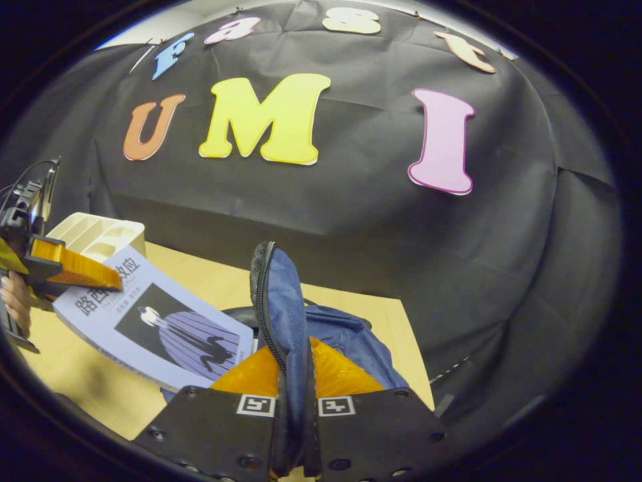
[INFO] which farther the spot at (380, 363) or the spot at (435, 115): the spot at (435, 115)
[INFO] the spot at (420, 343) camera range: 57.9 cm
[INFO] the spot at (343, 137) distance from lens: 47.6 cm
